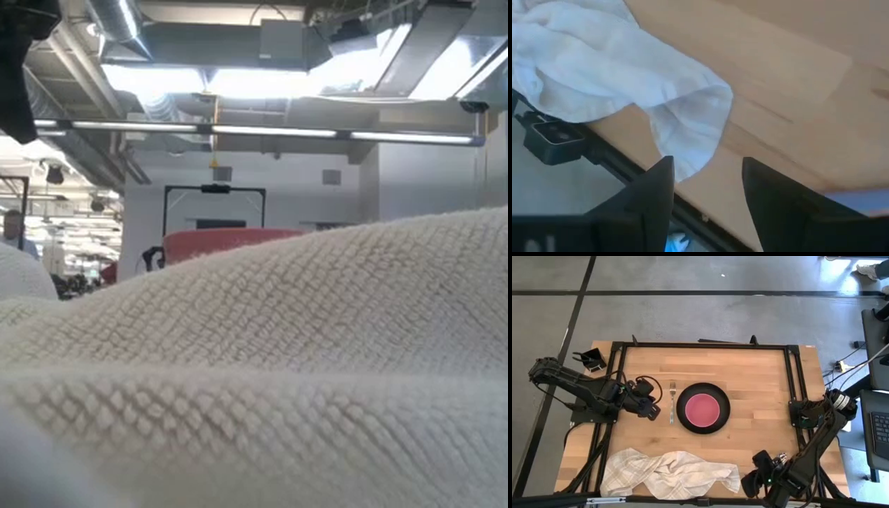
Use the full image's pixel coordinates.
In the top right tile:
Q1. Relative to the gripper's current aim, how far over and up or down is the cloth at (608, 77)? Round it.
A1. Left by 9 centimetres, up by 2 centimetres.

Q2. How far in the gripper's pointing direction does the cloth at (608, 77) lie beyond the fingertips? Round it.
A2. About 11 centimetres.

